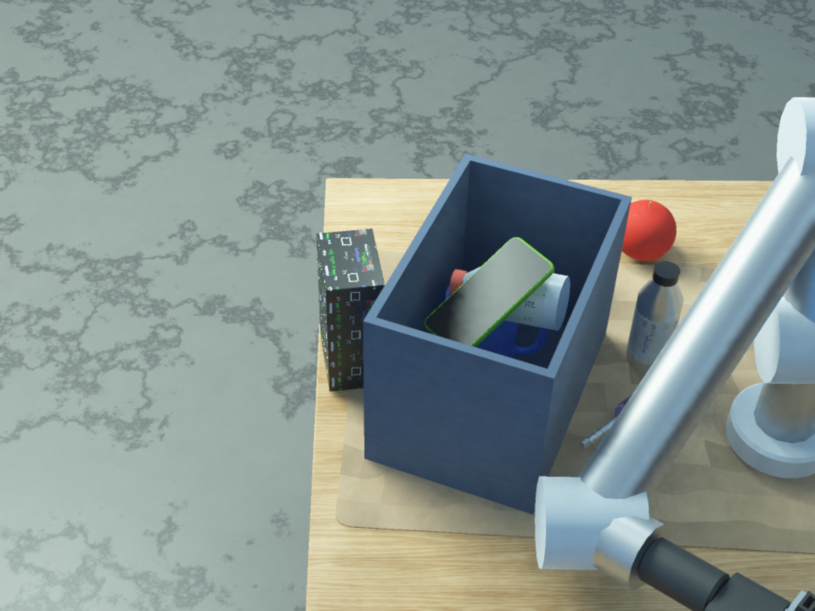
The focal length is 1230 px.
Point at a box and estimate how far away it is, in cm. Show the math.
Position in the image: (346, 301)
Edges: (349, 230), (355, 388)
Apparent span = sqrt((355 - 349)^2 + (388 - 230)^2) = 158 px
Actual span ≈ 19.1 cm
Depth = focal length * actual span / apparent span = 1230 * 19.1 / 158 = 148.7 cm
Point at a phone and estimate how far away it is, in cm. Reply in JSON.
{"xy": [491, 294], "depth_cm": 134.0}
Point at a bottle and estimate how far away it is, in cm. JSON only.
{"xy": [654, 316], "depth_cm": 143.0}
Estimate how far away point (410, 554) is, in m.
1.305
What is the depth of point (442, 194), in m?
1.385
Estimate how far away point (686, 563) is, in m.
1.156
